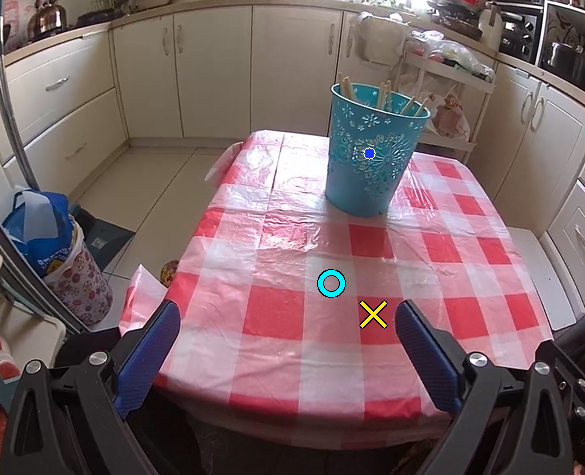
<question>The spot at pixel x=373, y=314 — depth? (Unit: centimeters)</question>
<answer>about 26.0 centimetres</answer>
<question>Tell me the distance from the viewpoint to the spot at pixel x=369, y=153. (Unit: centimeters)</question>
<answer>about 29.6 centimetres</answer>
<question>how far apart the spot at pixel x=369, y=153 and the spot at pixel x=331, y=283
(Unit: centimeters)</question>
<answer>about 15.7 centimetres</answer>
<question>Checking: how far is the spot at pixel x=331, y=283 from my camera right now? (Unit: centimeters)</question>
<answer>about 28.5 centimetres</answer>
